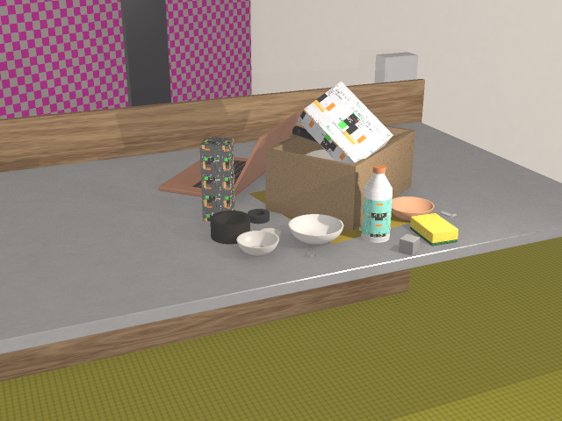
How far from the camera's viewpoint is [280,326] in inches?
109.83

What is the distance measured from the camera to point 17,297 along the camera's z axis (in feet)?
4.877

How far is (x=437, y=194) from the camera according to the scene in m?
2.047

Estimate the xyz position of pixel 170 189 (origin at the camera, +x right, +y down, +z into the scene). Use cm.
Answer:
(-31.4, -6.1, 205.0)

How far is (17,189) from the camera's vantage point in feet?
6.820

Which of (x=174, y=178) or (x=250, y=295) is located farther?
(x=174, y=178)

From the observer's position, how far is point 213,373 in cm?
250.5

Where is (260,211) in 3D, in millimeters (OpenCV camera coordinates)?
(-54, 3, 1881)

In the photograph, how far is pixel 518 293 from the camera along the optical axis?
304.1cm

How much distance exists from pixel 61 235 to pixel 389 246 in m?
0.802

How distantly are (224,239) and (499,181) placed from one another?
0.906 meters

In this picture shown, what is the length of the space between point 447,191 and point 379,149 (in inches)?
12.34

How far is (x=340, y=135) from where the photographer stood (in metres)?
1.807

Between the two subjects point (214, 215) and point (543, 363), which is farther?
point (543, 363)

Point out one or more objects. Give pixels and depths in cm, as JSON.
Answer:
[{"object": "cube", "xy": [409, 244], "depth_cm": 166.9}, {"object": "bottle", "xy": [377, 207], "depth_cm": 170.5}]

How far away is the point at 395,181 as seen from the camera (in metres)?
1.990

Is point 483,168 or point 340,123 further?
point 483,168

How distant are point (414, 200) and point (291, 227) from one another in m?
0.376
